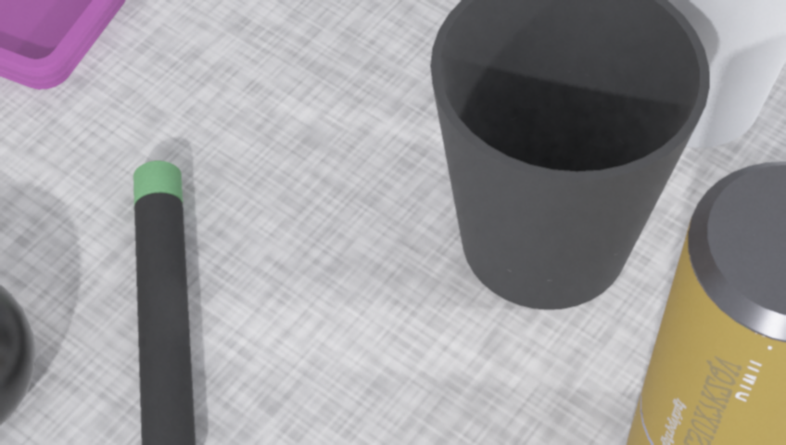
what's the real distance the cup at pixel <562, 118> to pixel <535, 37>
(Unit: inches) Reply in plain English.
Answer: The real-world distance between the cup at pixel <562, 118> and pixel <535, 37> is approximately 1.5 inches.
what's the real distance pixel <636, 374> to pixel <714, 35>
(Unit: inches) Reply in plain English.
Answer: The real-world distance between pixel <636, 374> and pixel <714, 35> is approximately 4.5 inches.
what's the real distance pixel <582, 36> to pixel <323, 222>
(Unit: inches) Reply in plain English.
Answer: The real-world distance between pixel <582, 36> and pixel <323, 222> is approximately 4.5 inches.
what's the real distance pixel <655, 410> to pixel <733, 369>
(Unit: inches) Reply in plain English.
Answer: The real-world distance between pixel <655, 410> and pixel <733, 369> is approximately 2.1 inches.
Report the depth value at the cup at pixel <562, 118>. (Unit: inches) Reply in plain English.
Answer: The camera is separated from the cup at pixel <562, 118> by 20.1 inches.
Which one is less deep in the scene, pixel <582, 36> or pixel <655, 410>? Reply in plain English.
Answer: In the comparison between pixel <582, 36> and pixel <655, 410>, the closer to the camera is pixel <655, 410>.
